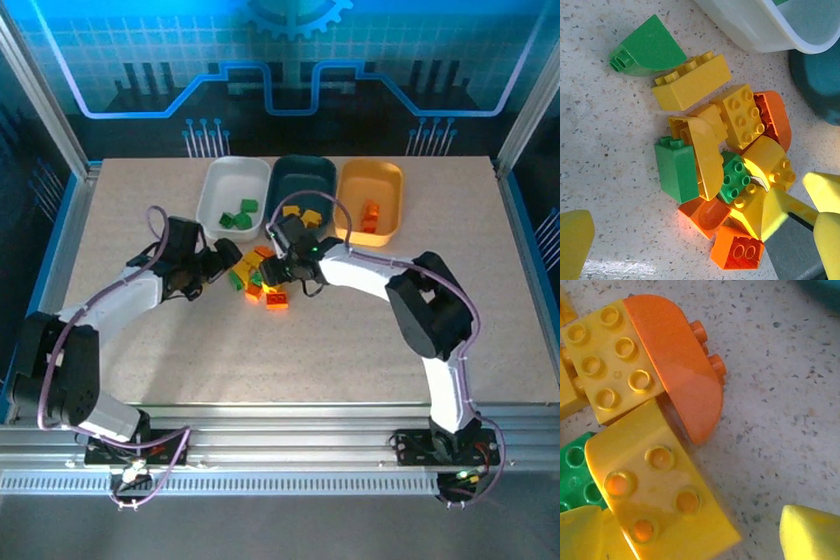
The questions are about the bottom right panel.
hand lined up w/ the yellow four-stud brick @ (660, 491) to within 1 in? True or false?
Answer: true
